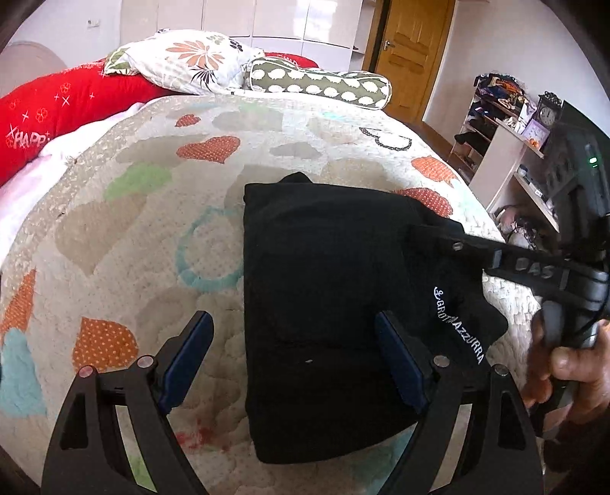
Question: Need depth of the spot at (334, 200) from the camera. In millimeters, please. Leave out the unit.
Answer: 172

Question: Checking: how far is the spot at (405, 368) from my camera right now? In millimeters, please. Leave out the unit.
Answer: 74

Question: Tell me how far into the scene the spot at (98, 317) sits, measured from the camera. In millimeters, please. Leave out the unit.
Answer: 125

